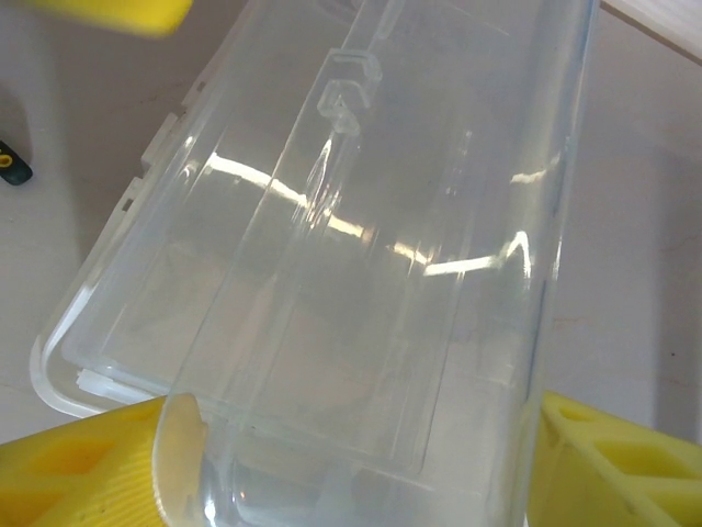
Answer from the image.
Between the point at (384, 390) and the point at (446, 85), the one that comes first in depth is the point at (384, 390).
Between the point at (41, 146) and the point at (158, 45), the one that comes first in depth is the point at (41, 146).
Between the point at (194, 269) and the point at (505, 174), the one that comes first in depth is the point at (194, 269).
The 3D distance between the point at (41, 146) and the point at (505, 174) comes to 34.1 cm.
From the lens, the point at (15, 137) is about 27.2 cm away.
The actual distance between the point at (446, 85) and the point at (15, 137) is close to 32.2 cm.
